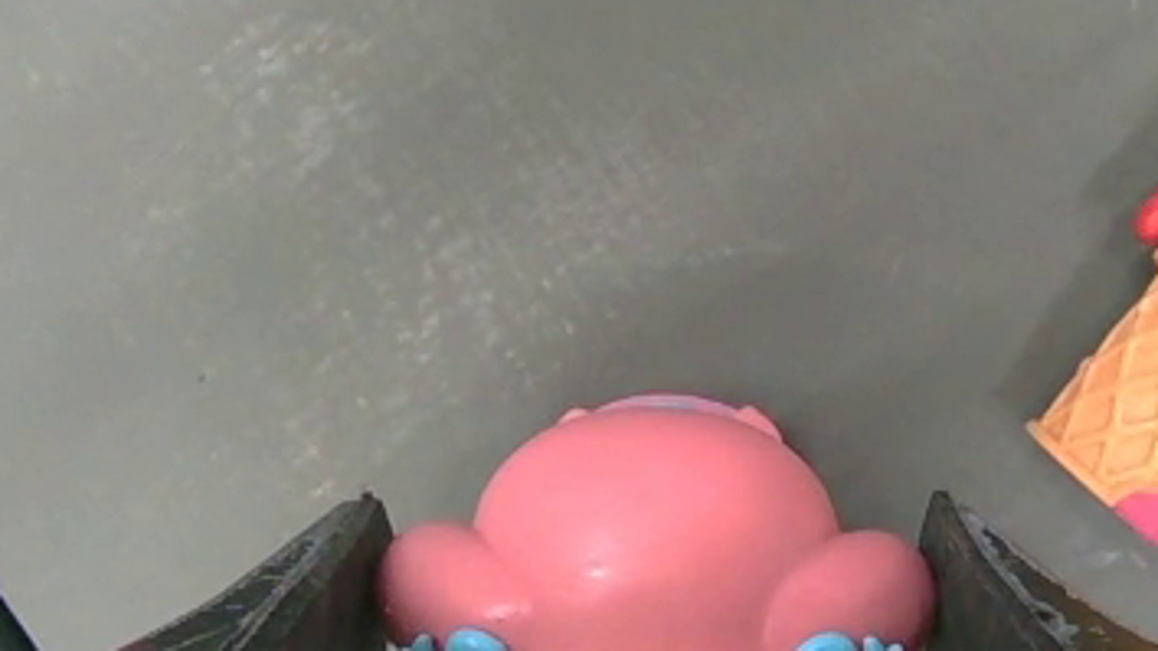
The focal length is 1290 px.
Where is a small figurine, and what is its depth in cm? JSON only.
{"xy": [649, 613], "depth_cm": 12.0}
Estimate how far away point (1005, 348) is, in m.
0.174
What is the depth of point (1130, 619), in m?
0.175
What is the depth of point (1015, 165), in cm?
17.4
